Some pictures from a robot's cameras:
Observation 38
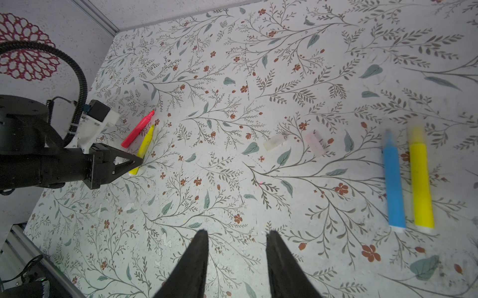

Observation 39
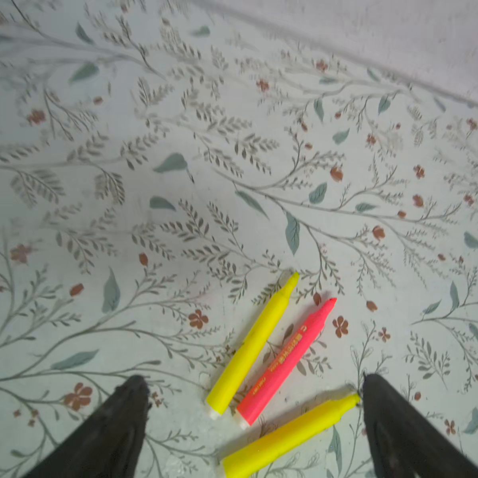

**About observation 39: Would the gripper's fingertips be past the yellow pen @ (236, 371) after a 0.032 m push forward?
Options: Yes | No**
No

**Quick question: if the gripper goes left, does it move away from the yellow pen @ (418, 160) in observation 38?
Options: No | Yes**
Yes

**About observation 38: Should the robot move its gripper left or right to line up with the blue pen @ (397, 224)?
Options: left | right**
right

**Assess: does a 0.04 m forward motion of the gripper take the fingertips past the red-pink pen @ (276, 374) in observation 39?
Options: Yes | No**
No

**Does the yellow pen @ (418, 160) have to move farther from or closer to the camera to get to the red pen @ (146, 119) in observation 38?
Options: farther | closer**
farther

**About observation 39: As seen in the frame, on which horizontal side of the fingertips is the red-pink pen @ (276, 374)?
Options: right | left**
right

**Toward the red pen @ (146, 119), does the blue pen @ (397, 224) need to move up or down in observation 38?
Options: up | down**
up

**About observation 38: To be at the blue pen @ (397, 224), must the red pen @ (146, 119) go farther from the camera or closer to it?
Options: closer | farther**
closer

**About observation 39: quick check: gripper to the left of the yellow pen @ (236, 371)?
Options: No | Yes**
No

